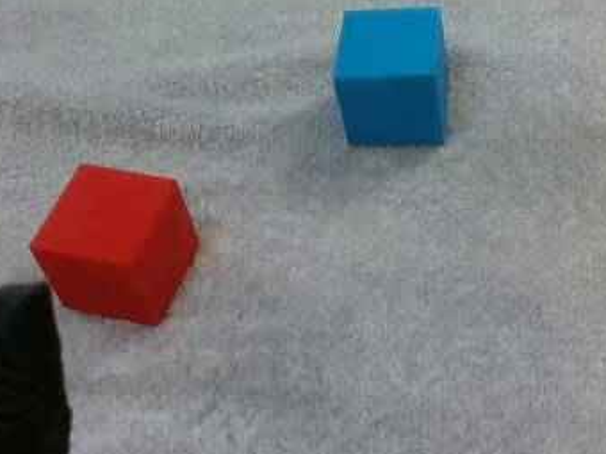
Let me know whether the red cube at (116, 243) exceeds 10 cm in width.
=> No.
Looking at the picture, what's the actual width of the blue cube at (389, 79)? Tell me briefly.
=> Somewhere near 4.3 cm.
From this vantage point, how far off is the blue cube at (389, 79)? Tell me briefly.
=> 40.9 cm.
